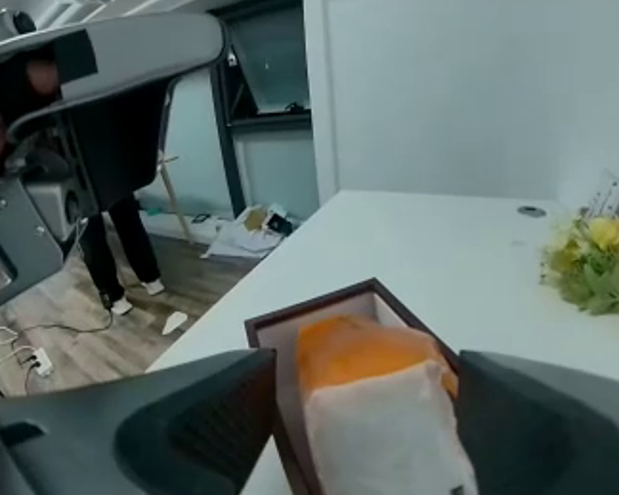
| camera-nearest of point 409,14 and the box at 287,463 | the box at 287,463 |
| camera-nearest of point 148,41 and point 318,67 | point 148,41 |
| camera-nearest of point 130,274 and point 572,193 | point 572,193 |
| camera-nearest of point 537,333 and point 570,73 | point 537,333 |
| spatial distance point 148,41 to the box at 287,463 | 21 centimeters |
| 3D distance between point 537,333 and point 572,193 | 43 centimeters |
